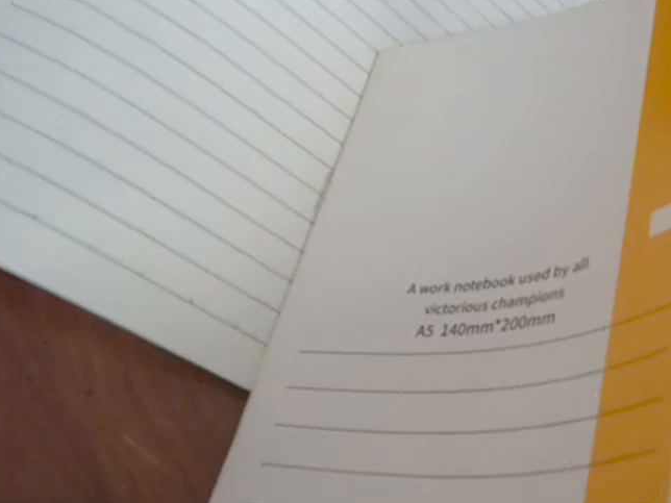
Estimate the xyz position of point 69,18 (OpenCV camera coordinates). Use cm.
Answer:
(-5.3, -4.5, 18.5)

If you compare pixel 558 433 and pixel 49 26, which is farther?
pixel 49 26

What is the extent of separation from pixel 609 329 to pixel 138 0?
5.26 inches

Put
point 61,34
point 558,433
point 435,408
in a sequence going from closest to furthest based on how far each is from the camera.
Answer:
point 558,433, point 435,408, point 61,34

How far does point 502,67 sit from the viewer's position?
18.1cm

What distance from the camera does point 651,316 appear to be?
108 mm

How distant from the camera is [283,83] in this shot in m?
0.196

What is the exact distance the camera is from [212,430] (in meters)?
0.154

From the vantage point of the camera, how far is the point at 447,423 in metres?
0.130

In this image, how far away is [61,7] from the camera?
185 millimetres

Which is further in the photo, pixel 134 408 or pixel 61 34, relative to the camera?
pixel 61 34

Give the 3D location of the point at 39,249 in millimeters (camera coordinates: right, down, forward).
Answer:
(-54, 1, 160)

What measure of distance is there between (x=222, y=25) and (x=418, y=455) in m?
0.116

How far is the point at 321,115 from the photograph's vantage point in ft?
0.641

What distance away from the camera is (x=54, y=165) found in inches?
6.63

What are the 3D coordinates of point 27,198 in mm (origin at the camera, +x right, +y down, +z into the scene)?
(-57, -8, 164)

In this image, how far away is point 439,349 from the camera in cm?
14.2

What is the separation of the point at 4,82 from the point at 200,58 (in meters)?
0.040

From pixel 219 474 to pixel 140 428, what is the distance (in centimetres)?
1.7

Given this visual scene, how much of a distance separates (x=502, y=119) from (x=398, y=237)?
37 millimetres

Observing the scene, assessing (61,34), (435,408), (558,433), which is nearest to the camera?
(558,433)

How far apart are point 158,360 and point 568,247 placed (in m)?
0.086

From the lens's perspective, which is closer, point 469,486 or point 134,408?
point 469,486
